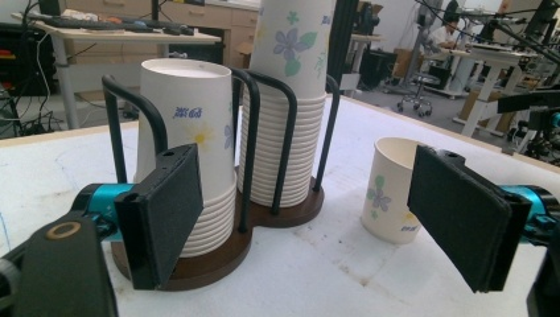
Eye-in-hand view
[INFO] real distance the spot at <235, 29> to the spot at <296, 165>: 110.1 inches.
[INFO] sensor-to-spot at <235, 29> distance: 107.3 inches.
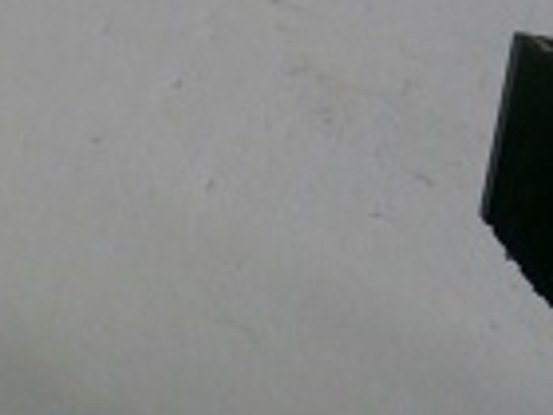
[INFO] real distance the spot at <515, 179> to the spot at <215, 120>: 4.3 inches.
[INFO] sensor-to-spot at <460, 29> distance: 9.6 inches.
